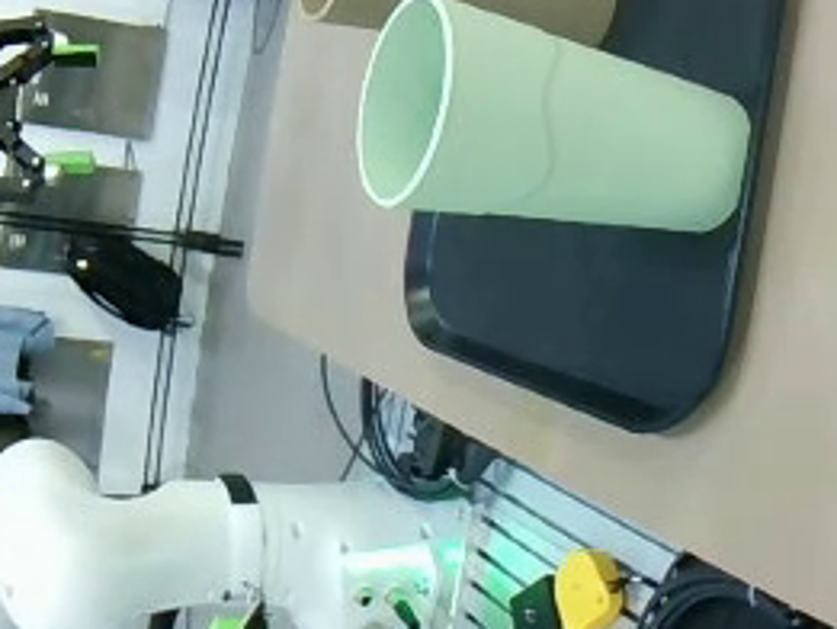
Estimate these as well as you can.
From where this photo was taken, how far away is the mint cup seen at <492, 117>?
A: 84.8 centimetres
B: 42.9 centimetres
C: 60.3 centimetres
B

From where this photo was taken, how far away is the tray?
A: 29.8 centimetres
B: 42.3 centimetres
C: 60.0 centimetres
C

how big is the mint cup seen at <492, 117> lengthwise
A: 31.2 centimetres
B: 17.1 centimetres
C: 9.3 centimetres
B

Before I pick it up, is the mint cup seen at <492, 117> wider than 4 centimetres?
A: No
B: Yes
B

